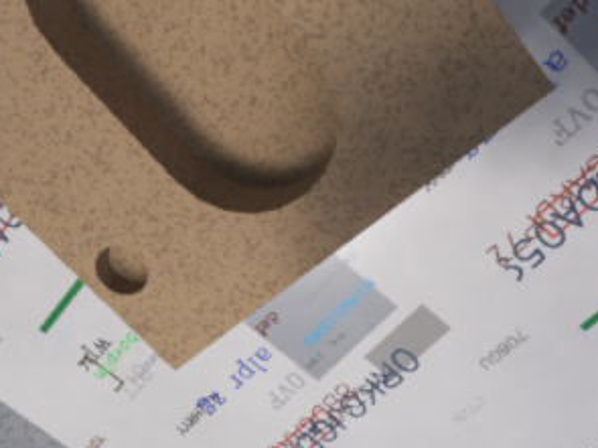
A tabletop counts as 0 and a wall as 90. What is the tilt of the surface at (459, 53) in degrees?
0

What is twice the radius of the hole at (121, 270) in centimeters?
1.7

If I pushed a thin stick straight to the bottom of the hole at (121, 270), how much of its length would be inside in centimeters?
0.9

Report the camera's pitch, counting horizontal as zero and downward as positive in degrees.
67

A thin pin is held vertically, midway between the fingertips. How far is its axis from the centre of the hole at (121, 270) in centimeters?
7.2

